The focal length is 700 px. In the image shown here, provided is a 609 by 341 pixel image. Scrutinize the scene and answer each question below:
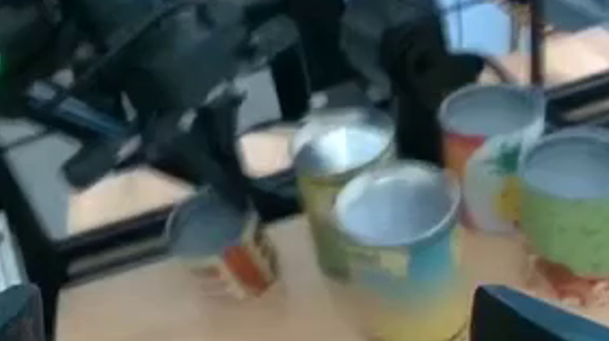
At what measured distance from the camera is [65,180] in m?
0.430

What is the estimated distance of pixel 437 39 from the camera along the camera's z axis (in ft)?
1.667

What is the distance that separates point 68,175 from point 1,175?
0.127 m

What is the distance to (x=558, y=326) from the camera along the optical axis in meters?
0.094

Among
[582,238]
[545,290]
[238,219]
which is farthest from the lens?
[238,219]

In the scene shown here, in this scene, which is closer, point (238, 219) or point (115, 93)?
point (115, 93)

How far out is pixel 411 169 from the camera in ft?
1.362

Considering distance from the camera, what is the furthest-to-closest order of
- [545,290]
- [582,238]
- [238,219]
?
1. [238,219]
2. [545,290]
3. [582,238]

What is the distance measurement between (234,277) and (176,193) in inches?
8.87

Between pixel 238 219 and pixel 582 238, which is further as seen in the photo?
pixel 238 219

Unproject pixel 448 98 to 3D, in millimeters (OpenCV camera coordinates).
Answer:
(94, -49, 496)

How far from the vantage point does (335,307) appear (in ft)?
1.558

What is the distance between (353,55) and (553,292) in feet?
0.724

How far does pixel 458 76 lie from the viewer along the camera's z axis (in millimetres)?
520

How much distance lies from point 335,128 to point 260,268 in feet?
0.376

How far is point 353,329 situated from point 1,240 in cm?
29.0

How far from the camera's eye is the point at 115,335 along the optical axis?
492mm

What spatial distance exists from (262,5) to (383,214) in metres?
0.587

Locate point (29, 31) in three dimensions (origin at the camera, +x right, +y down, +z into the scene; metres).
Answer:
(-0.171, -0.087, 0.417)

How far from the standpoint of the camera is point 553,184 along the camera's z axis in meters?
0.414

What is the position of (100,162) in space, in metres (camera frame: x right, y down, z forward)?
(-0.129, -0.005, 0.431)

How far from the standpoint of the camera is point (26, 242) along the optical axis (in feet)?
1.820
